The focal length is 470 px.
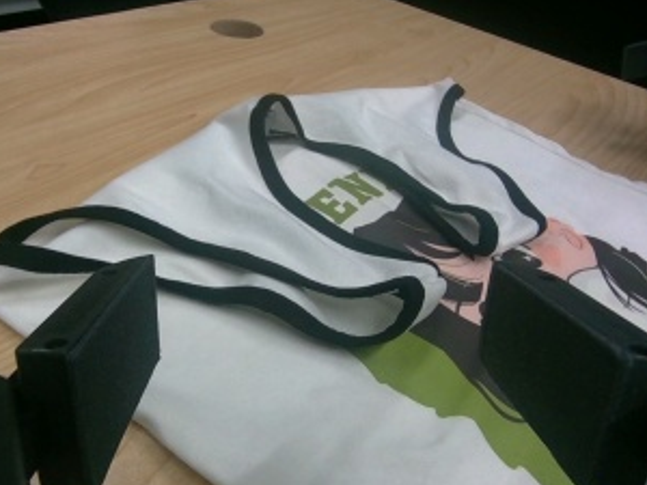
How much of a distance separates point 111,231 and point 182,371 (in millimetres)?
77

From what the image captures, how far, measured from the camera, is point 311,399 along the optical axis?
0.163 metres

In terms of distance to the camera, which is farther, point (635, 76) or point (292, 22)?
point (292, 22)

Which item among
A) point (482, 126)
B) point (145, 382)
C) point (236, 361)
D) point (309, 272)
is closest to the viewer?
point (145, 382)

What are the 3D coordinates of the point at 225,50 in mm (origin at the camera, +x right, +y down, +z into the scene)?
(-82, -160, 386)

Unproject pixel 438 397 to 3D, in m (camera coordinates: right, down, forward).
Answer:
(0.041, 0.057, 0.174)

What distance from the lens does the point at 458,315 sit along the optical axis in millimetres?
208

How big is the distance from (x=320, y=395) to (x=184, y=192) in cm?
11.9

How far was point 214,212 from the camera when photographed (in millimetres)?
222

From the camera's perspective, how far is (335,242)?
0.226m

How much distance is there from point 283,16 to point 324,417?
433 millimetres

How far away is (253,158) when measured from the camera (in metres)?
0.261

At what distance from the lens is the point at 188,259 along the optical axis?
20.2 centimetres

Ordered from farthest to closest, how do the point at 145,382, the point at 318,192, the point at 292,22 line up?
the point at 292,22
the point at 318,192
the point at 145,382

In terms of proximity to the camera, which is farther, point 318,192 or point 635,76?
point 635,76

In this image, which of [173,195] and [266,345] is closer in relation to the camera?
[266,345]

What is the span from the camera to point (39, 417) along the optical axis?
6.1 centimetres

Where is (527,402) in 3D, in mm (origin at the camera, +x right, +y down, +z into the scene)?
(37, 29, 89)

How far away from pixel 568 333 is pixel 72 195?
0.220 metres

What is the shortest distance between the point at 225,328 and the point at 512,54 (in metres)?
0.445

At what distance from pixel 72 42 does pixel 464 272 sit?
0.340m

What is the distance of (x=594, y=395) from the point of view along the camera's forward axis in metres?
0.074

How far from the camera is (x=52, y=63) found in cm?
32.1
